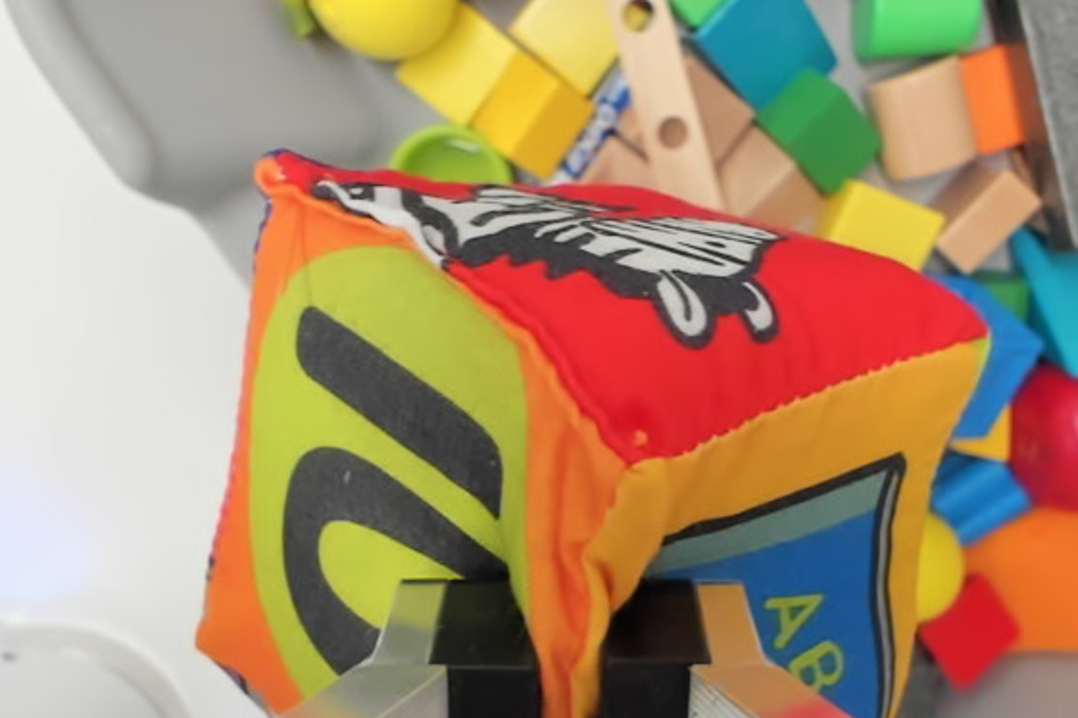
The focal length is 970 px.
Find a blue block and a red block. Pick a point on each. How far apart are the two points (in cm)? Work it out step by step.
Blue block: at (761, 35), depth ~ 42.2 cm
Red block: at (975, 630), depth ~ 51.4 cm
Offset across the image ~ 31.0 cm
Depth offset = 51.4 - 42.2 = 9.2 cm
Straight-line distance = sqrt(offset across the image**2 + depth offset**2) = sqrt(31.0**2 + 9.2**2) = 32.3 cm
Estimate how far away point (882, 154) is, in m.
0.457
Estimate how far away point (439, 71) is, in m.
0.440
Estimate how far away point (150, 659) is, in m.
0.544
